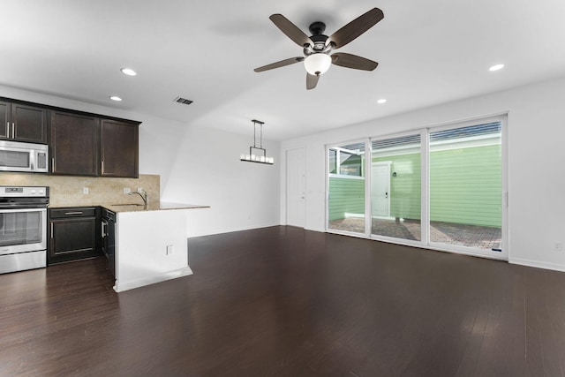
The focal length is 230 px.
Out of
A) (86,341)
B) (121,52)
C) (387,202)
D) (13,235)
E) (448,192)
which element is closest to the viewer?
(86,341)

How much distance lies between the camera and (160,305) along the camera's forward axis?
7.85 feet

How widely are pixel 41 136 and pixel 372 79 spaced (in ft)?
16.5

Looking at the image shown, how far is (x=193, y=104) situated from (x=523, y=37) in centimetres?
448

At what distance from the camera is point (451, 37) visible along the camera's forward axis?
236 cm

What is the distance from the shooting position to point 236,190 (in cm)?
645

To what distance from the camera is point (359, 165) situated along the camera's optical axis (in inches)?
225

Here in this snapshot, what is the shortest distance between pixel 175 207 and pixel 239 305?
1.53 metres

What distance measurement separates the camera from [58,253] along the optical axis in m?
3.62

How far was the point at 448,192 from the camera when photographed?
4.39 meters

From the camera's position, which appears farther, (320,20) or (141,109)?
(141,109)

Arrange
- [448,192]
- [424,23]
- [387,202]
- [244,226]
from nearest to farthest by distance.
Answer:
[424,23] → [448,192] → [387,202] → [244,226]

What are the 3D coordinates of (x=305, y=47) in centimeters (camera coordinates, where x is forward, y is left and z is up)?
(217, -22, 132)

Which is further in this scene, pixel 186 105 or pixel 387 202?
pixel 387 202

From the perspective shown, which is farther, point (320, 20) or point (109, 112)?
point (109, 112)

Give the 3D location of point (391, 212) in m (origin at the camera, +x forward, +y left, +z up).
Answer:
(5.16, -2.41, -0.53)

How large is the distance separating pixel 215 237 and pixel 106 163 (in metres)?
2.62

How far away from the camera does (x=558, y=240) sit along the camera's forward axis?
333 centimetres

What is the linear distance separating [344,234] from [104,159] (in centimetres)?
530

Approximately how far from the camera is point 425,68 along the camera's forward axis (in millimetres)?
2984

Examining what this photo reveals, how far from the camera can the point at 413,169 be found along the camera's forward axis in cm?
480

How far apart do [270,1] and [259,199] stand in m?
5.48

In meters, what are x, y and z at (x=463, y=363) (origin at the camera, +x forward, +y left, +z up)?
(1.58, -1.23, -1.19)
